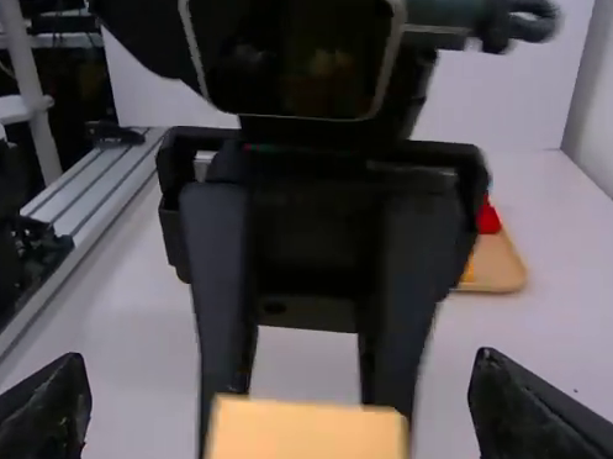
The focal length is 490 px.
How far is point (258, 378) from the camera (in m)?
0.42
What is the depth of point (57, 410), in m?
0.08
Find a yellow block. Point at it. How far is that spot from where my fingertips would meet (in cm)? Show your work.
Where the fingertips would meet: pixel (281, 378), depth ~ 9.5 cm
Yellow block: pixel (267, 444), depth ~ 8.3 cm
Ahead = object depth - fingertip depth = 8.3 - 9.5 = -1.2 cm
Right of the fingertips ~ -0.3 cm
Down from the fingertips ~ 0.7 cm
Straight-line distance = sqrt(ahead**2 + right**2 + down**2) = sqrt((-1.2)**2 + (-0.3)**2 + 0.7**2) = 1.4 cm
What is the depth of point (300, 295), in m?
0.16
